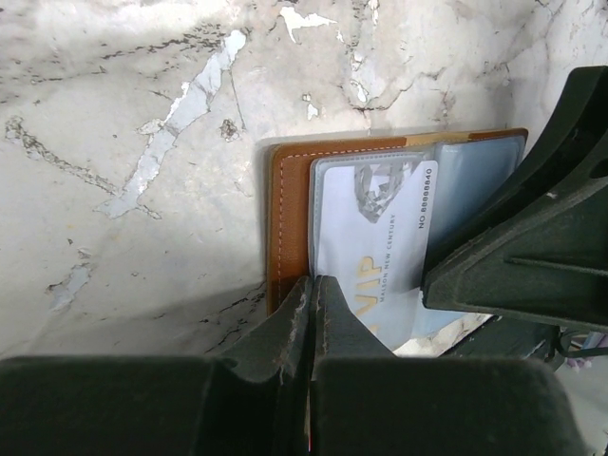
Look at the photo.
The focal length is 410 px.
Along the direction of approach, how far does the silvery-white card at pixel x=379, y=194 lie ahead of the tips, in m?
Around 0.028 metres.
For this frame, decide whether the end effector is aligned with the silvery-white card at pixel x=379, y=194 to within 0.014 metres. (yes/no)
No.
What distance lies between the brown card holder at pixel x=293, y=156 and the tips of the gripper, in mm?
Around 48 millimetres.
